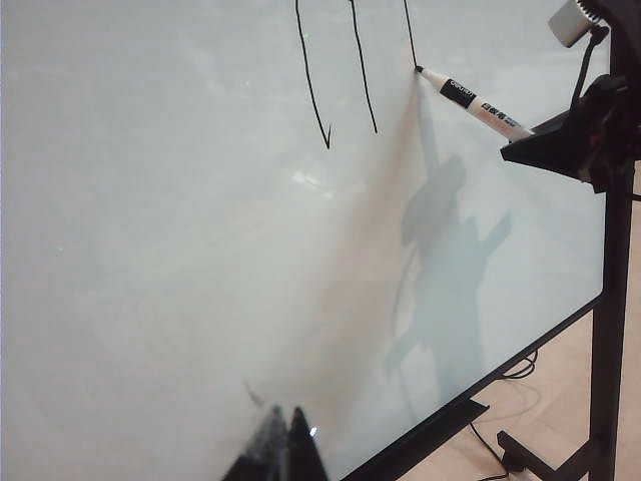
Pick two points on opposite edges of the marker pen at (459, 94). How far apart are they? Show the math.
Physical size ≈ 11.2 cm
Endpoints: (417, 66), (524, 138)
Apparent size = √((524 - 417)² + (138 - 66)²) = 129 px
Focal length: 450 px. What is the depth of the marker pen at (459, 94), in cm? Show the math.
Depth = focal length × physical size / apparent size = 450 × 11.2 / 129 = 39.1 cm
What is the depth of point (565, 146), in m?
0.339
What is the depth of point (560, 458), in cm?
116.8
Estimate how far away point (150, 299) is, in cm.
34.7
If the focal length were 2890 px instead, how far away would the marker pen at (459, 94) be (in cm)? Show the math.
Depth = focal length × physical size / apparent size = 2890 × 11.2 / 129 = 250.9 cm
